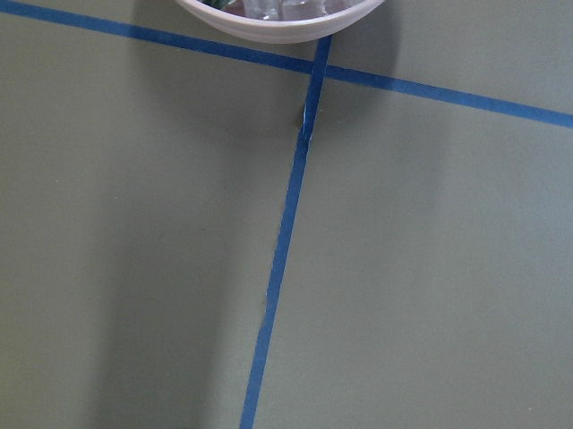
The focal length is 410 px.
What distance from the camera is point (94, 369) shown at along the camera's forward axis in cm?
31.7

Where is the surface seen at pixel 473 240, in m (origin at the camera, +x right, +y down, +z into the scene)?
(0.146, 0.022, 0.325)

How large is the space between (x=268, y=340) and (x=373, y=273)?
0.320 feet

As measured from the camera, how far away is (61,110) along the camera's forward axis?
31.7cm

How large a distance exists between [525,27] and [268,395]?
0.354 m

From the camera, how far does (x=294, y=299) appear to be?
0.321m

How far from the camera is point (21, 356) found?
31.6 centimetres

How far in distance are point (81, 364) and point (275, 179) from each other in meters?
0.206

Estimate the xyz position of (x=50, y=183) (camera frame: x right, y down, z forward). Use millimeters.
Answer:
(-182, -23, 317)

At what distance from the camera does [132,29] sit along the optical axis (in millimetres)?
319

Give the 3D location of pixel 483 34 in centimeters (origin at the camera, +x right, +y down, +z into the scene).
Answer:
(15.4, -14.1, 32.6)

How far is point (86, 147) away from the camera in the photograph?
318 mm

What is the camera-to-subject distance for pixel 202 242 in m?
0.320

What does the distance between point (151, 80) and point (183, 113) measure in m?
0.035

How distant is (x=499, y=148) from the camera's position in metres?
0.325

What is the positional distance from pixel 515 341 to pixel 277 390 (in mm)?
191

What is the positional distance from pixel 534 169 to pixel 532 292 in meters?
0.098

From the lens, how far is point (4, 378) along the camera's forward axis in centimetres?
31.6
